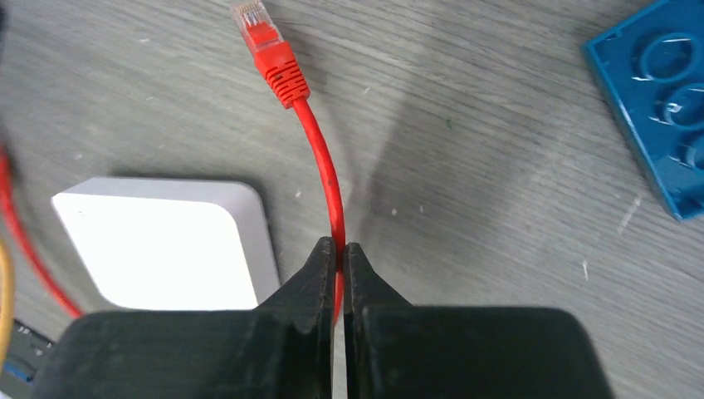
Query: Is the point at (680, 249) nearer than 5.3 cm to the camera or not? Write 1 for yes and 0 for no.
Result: 0
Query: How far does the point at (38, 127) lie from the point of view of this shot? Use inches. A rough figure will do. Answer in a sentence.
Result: From the viewpoint of this photo, the point at (38, 127) is 8 in away.
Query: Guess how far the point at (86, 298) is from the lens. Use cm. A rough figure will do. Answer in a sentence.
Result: The distance between the lens and the point at (86, 298) is 25 cm.
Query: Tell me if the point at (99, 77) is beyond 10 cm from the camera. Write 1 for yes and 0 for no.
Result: 1
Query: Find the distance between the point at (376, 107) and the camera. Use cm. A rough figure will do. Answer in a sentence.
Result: From where the picture was taken, the point at (376, 107) is about 14 cm away.
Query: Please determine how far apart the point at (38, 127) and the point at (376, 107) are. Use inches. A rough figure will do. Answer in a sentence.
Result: The estimated distance from the point at (376, 107) to the point at (38, 127) is 8 in.
